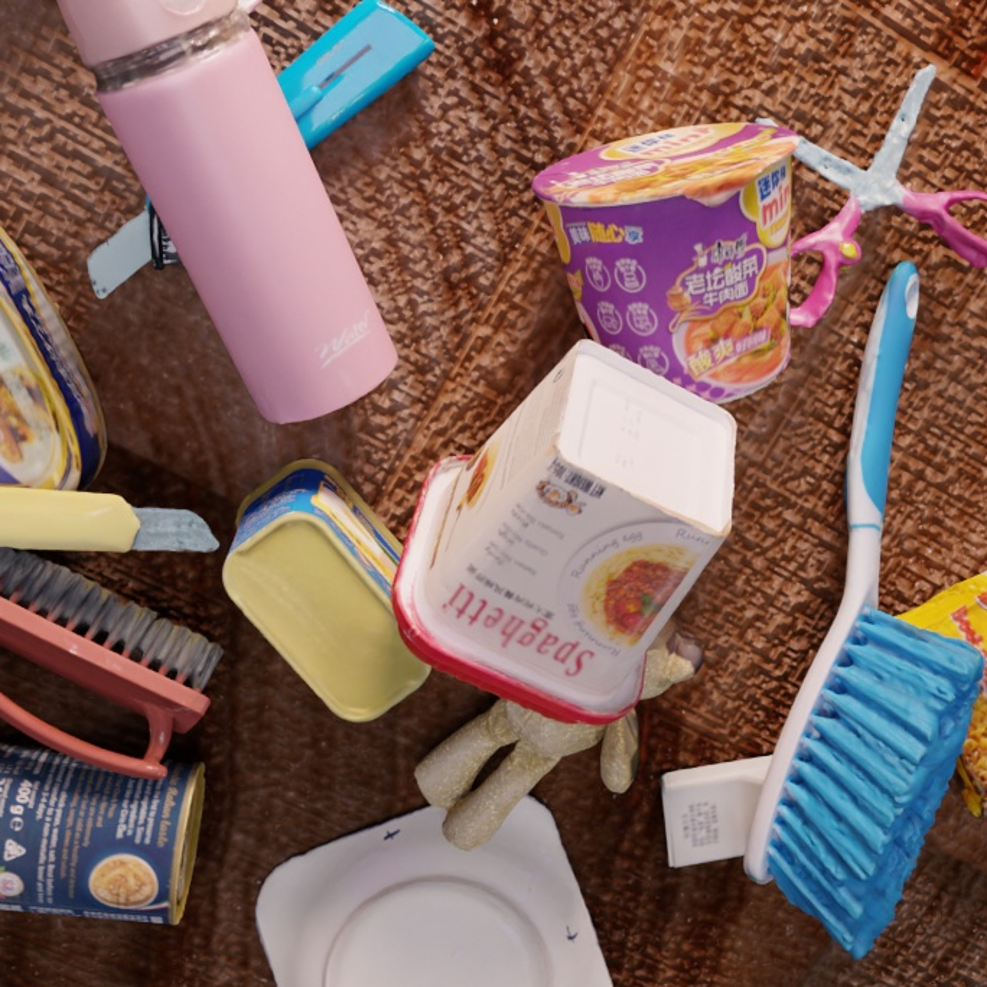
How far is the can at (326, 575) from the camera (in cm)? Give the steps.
Opposite edges: (248, 494), (418, 688)
Real span across the line of sight: about 11.5 cm
Span in pixels = sqrt((418 - 248)^2 + (688 - 494)^2) = 258 px
Focal length: about 1320 px
Depth = focal length * real span / span in pixels = 1320 * 11.5 / 258 = 58.8 cm
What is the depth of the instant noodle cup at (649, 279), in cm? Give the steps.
Opposite edges: (714, 124), (714, 401)
Real span across the line of sight: about 11.8 cm
Span in pixels = 401 - 124 = 277 px
Depth = focal length * real span / span in pixels = 1320 * 11.8 / 277 = 56.2 cm
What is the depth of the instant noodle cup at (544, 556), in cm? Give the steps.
Opposite edges: (646, 369), (486, 690)
Real span across the line of sight: about 14.7 cm
Span in pixels = sqrt((646 - 486)^2 + (690 - 369)^2) = 359 px
Depth = focal length * real span / span in pixels = 1320 * 14.7 / 359 = 54.1 cm
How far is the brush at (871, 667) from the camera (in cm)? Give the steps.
Opposite edges: (911, 263), (765, 879)
Real span across the line of sight: about 29.7 cm
Span in pixels = sqrt((911 - 765)^2 + (879 - 263)^2) = 633 px
Depth = focal length * real span / span in pixels = 1320 * 29.7 / 633 = 61.9 cm
